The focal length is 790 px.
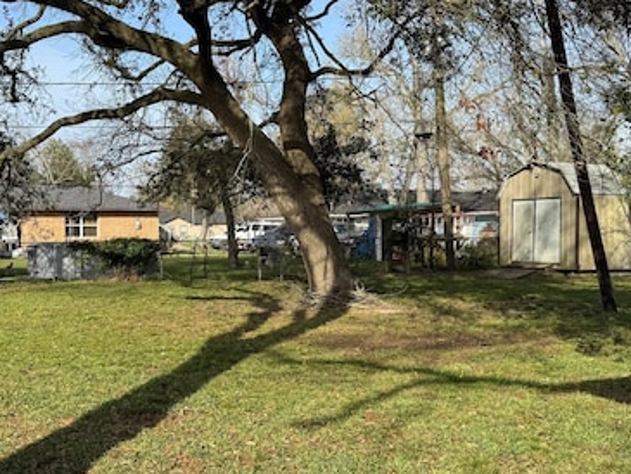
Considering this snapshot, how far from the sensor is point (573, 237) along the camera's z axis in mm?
22809

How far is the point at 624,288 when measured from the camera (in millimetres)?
18210

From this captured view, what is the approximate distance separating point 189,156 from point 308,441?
51.7ft

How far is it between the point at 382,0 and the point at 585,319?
7581mm

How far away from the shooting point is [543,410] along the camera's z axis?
647cm

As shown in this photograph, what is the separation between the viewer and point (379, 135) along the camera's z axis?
26891mm

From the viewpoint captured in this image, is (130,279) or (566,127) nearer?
(566,127)

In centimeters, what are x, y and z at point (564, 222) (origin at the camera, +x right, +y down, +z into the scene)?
(700, -41, 2311)

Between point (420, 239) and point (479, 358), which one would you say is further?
point (420, 239)

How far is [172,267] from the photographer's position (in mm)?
28088

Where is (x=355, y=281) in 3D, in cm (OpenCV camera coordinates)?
(70, 80, 1441)

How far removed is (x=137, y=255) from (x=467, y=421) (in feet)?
57.9

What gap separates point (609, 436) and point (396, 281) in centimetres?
1330

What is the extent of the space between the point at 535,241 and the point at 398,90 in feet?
53.1

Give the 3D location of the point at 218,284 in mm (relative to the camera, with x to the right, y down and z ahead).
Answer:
(-2372, 1164, 19081)

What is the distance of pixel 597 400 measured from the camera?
688cm

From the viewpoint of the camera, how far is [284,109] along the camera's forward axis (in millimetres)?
13971

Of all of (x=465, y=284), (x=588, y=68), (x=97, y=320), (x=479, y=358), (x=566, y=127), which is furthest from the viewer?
(x=465, y=284)

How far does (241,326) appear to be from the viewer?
11.7 metres

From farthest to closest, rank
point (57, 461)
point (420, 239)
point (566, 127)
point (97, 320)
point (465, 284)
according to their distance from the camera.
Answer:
point (420, 239)
point (465, 284)
point (97, 320)
point (566, 127)
point (57, 461)

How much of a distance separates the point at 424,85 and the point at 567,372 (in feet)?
10.7

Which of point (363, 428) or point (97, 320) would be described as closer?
point (363, 428)

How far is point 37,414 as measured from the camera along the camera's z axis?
6.10 metres
